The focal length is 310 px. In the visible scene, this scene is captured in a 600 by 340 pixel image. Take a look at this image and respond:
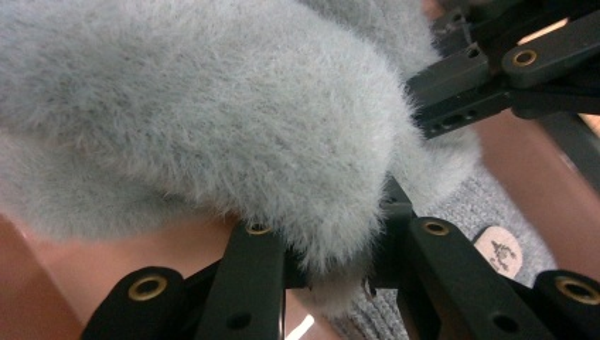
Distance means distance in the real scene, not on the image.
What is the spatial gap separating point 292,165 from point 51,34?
0.195 feet

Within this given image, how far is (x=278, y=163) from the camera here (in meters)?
0.072

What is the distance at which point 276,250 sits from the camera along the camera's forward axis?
6.8cm

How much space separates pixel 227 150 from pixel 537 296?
0.067 meters

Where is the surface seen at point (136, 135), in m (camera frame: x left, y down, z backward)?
(0.037, -0.008, -0.070)

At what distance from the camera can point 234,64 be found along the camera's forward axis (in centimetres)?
7.3

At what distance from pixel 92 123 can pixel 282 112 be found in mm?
43

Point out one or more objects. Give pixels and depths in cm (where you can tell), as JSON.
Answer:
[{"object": "fuzzy grey garment", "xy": [212, 121], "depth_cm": 7.1}, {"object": "small pale label", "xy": [504, 250]}]

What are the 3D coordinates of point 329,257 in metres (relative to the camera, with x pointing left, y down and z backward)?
(-0.007, 0.021, -0.075)

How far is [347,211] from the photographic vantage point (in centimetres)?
7.4

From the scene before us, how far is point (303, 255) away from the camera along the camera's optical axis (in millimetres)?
75

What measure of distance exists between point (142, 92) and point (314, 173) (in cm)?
4.4

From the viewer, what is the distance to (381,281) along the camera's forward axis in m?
0.079

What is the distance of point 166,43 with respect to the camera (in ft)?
0.233

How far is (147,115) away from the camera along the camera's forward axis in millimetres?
70
